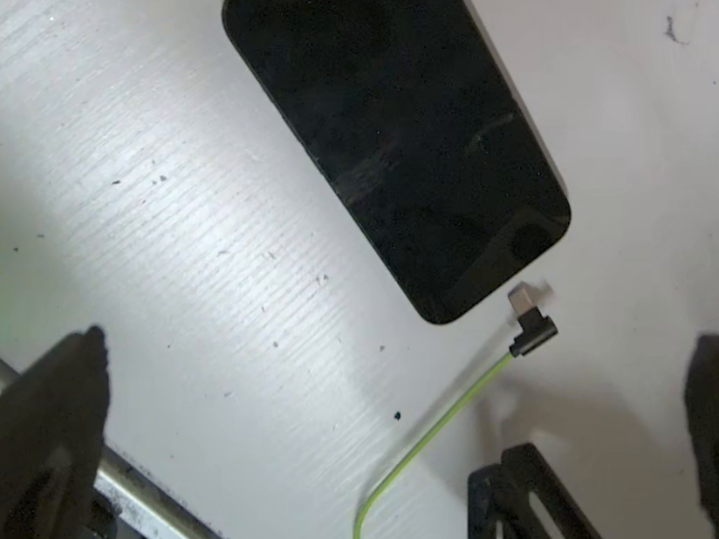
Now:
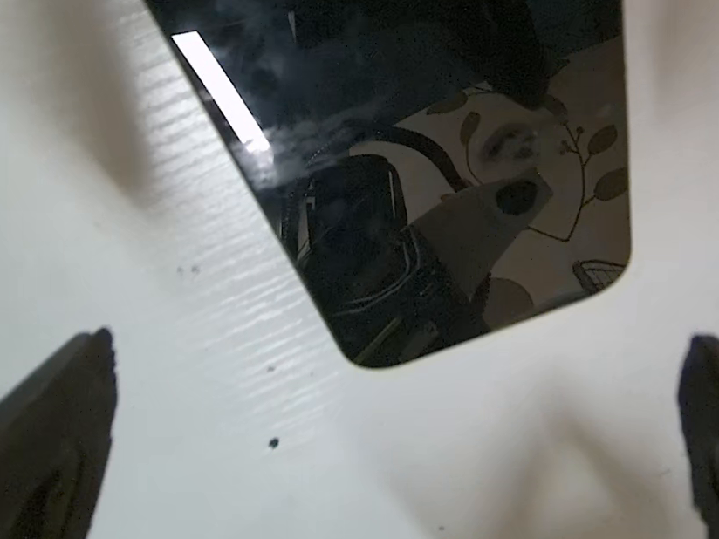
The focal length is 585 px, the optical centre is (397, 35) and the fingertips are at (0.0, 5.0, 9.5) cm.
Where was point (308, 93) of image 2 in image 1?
[361, 146]
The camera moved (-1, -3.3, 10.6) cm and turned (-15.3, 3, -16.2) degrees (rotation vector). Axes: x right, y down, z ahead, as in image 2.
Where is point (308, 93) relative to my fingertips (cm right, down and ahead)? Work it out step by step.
In image 1: (361, 146)
Lens distortion: small, but non-square pixels can throw off triangulation
Estimated depth: about 10.4 cm
Right of the camera = (x - centre x) * depth / focal length = (308 - 397) * 10.4 / 585 = -1.6 cm
Down from the camera = (y - centre y) * depth / focal length = (93 - 35) * 10.4 / 585 = 1.0 cm
Offset = (right, down, depth) - fingertips = (-1.6, 1.0, 10.4) - (0.0, 5.0, 9.5) = (-1.6, -4.0, 0.9) cm
Between the fingers? no
